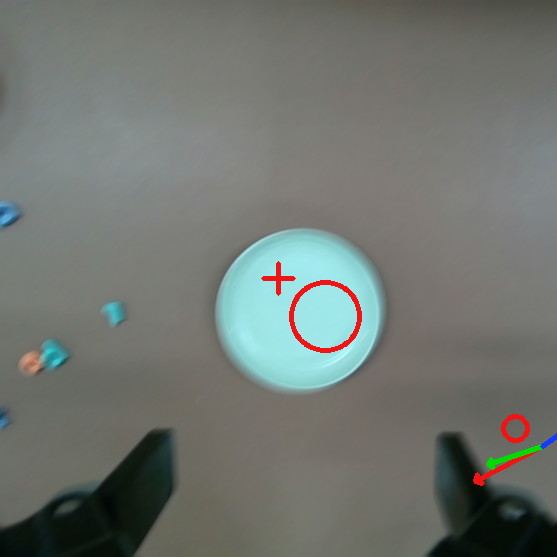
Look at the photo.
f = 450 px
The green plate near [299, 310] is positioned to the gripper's left.
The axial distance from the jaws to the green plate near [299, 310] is 402 mm.
